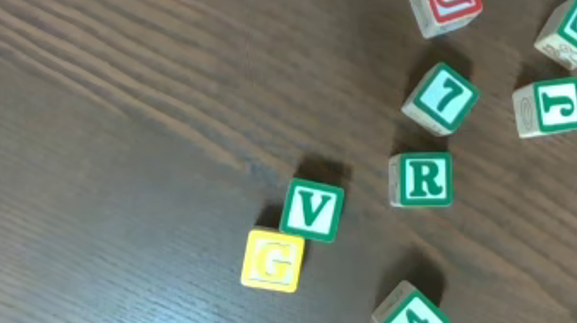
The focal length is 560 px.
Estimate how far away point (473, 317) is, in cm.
34.4
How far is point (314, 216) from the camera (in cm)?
30.3
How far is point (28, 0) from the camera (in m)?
0.316
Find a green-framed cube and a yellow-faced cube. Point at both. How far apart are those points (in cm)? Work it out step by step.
Green-framed cube: pixel (314, 200), depth ≈ 30.3 cm
Yellow-faced cube: pixel (276, 248), depth ≈ 30.0 cm
Difference across the image ≈ 3.3 cm
Depth difference = 30.3 - 30.0 = 0.3 cm
Total distance = sqrt(difference across the image^2 + depth difference^2) = sqrt(3.3^2 + 0.3^2) = 3.3 cm
